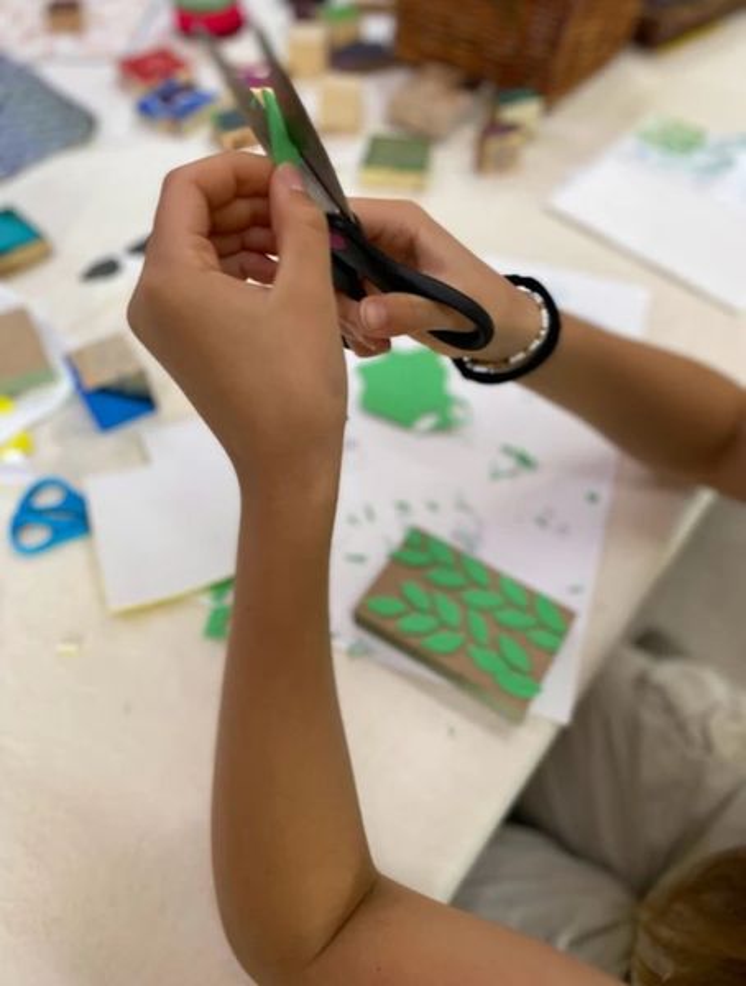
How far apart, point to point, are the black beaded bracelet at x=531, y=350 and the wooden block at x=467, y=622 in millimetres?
122
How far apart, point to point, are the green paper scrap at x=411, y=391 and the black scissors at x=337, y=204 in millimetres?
174
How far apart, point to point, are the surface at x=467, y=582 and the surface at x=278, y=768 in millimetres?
146
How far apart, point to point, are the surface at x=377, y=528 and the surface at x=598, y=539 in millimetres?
103
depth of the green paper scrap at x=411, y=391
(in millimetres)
680
